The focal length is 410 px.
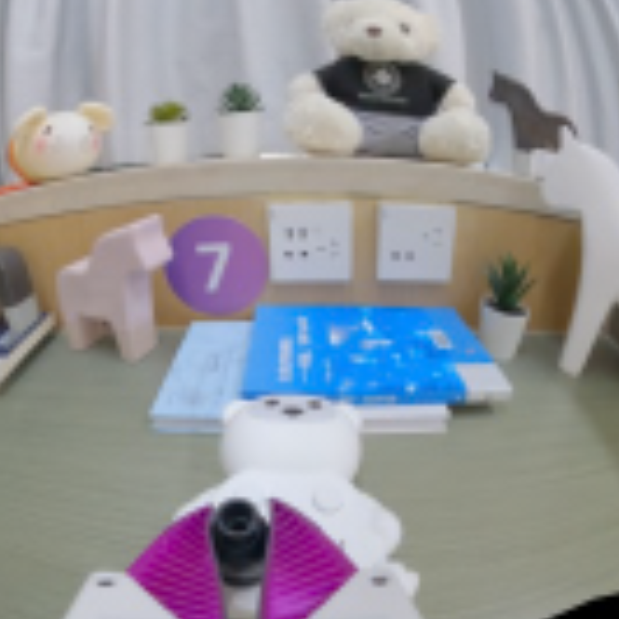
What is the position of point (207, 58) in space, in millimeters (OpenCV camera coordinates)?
(-199, -575, 772)

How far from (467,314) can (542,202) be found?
173 mm

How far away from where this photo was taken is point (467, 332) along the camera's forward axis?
1.357 ft

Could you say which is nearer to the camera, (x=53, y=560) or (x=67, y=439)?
(x=53, y=560)

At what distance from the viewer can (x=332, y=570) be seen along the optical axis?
96 mm

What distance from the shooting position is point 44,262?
0.433 meters

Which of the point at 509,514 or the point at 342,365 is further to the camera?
the point at 342,365

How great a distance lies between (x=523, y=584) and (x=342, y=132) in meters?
0.456

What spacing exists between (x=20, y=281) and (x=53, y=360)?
0.104 m

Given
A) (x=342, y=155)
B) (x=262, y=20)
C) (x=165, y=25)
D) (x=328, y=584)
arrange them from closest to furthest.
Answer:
(x=328, y=584)
(x=342, y=155)
(x=262, y=20)
(x=165, y=25)

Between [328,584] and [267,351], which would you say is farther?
[267,351]

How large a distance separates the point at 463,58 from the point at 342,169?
1.751ft

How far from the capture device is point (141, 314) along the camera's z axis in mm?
402

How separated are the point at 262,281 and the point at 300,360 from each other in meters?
0.129

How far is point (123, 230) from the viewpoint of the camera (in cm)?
34.5

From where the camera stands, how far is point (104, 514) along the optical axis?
0.222 meters

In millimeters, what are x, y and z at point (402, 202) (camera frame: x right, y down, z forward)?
(102, -115, 420)

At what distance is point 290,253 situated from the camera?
435 millimetres

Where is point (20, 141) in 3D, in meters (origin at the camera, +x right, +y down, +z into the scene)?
(-0.372, -0.242, 0.413)

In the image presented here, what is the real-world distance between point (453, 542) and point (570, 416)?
0.204 metres

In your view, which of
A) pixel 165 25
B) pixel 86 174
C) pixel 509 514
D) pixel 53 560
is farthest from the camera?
pixel 165 25

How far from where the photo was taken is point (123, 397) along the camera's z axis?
345mm

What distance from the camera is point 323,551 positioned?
0.344 feet
